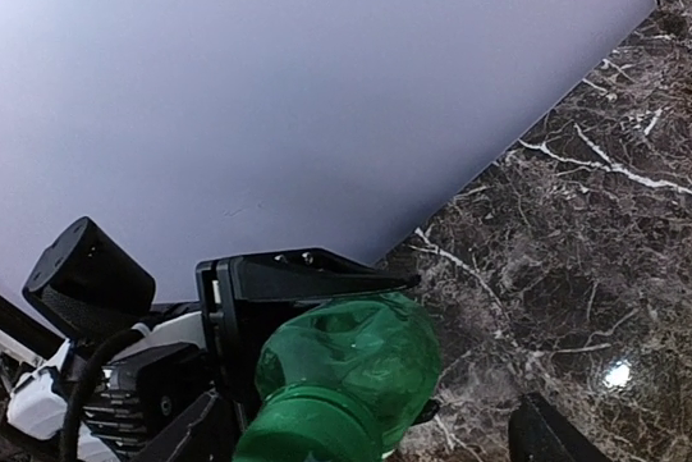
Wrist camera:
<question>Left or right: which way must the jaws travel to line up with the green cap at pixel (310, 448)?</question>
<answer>left</answer>
